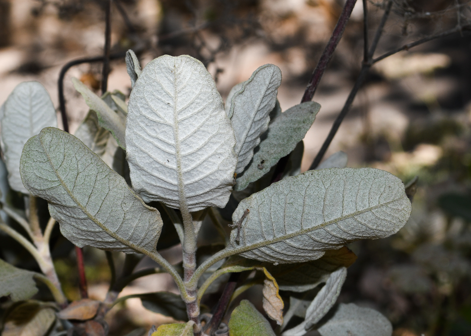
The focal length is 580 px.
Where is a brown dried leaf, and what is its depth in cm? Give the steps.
Position in the image: (272, 298)
Endpoints: (264, 267), (280, 325)
Size in the image = sqrt((280 - 264)^2 + (325 - 267)^2) = 60 px
Physical size ≈ 2.3 cm
Depth = focal length * physical size / size in the image = 580 * 2.3 / 60 = 22.2 cm
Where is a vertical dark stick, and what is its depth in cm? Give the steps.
Position in the image: (81, 273)
Endpoints: (77, 246), (84, 298)
Size in the image = sqrt((84 - 77)^2 + (298 - 246)^2) = 52 px
Physical size ≈ 2.5 cm
Depth = focal length * physical size / size in the image = 580 * 2.5 / 52 = 27.9 cm
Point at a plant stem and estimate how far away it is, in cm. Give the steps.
Position in the image: (190, 265)
Endpoints: (181, 192), (195, 334)
Size in the image = sqrt((195 - 181)^2 + (334 - 192)^2) = 143 px
Physical size ≈ 5.5 cm
Depth = focal length * physical size / size in the image = 580 * 5.5 / 143 = 22.3 cm
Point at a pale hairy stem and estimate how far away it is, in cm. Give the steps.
Position in the image: (34, 219)
Endpoints: (30, 195), (37, 241)
Size in the image = sqrt((37 - 30)^2 + (241 - 195)^2) = 47 px
Physical size ≈ 2.1 cm
Depth = focal length * physical size / size in the image = 580 * 2.1 / 47 = 25.9 cm
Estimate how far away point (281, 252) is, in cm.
20.9
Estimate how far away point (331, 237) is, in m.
0.202
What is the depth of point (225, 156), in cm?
19.9
